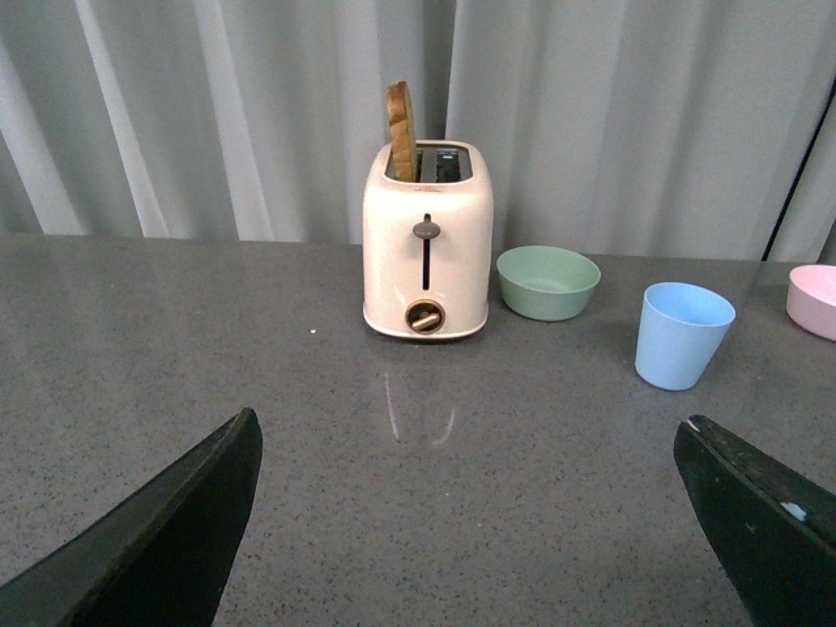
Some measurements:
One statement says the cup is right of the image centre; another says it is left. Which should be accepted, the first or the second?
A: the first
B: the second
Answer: A: the first
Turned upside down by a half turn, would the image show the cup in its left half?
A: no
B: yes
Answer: B: yes
